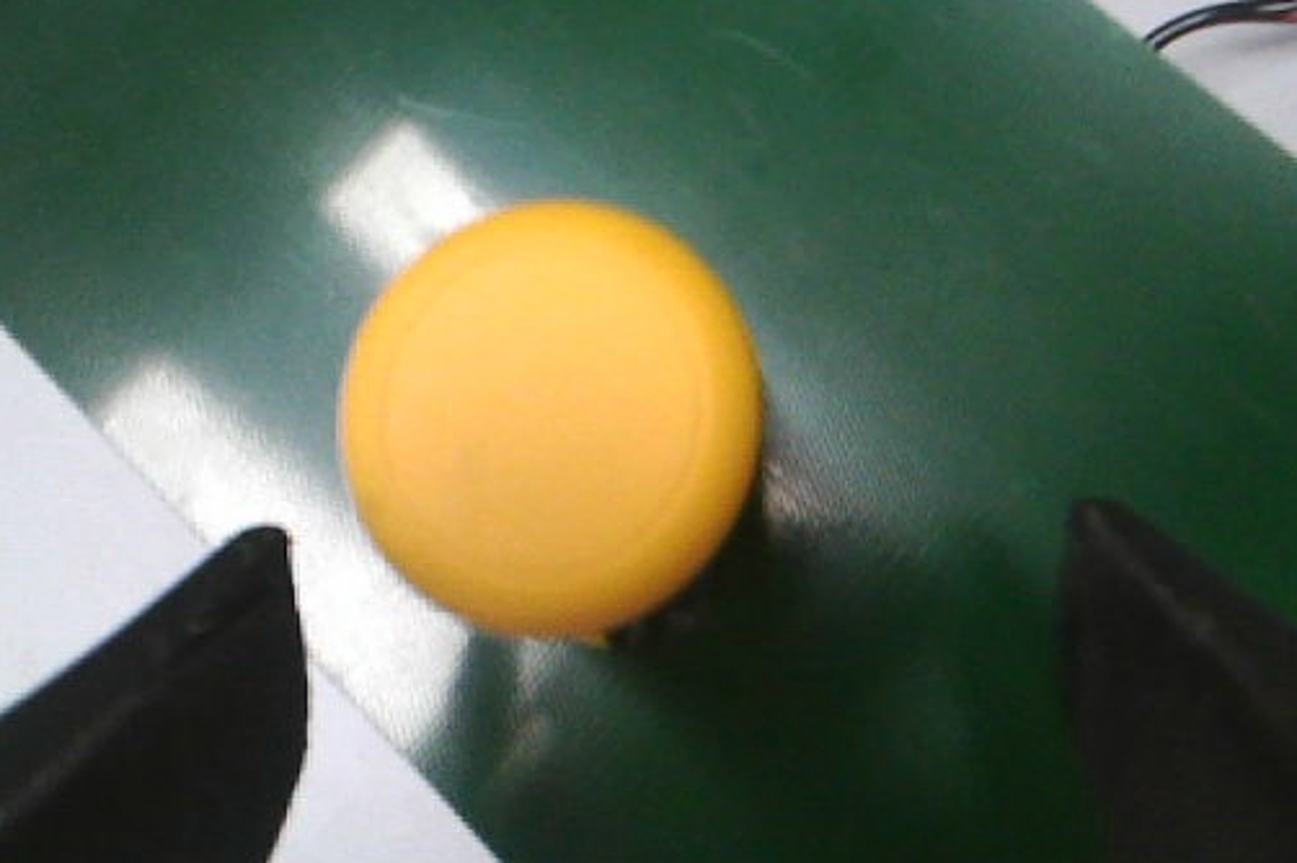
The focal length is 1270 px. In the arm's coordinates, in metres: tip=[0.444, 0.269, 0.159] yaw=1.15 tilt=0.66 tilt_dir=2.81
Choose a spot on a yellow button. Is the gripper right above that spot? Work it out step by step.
Yellow button: at (551, 404)
Going straight down, the gripper lands at: (735, 628)
Offset right in the picture ≈ -0.013 m
Offset up in the picture ≈ 0.018 m
Picture right, in the arm's axes = (cos(yaw), sin(yaw)) = (cos(1.15), sin(1.15)) = (0.408, 0.913)
Picture up, in the arm's axes = (-sin(yaw), cos(yaw)) = (-0.913, 0.408)
Move = offset right × picture right + offset up × picture up = -0.013 × (0.408, 0.913) + 0.018 × (-0.913, 0.408) = (-0.022, -0.005) m
New position = tip + move = (0.444, 0.269) + (-0.022, -0.005) = (0.422, 0.264) m
Distance to move = √((-0.022)² + (-0.005)²) = 0.023 m
Lined up (within 0.02 m)? 0.023 ≥ 0.02, so no
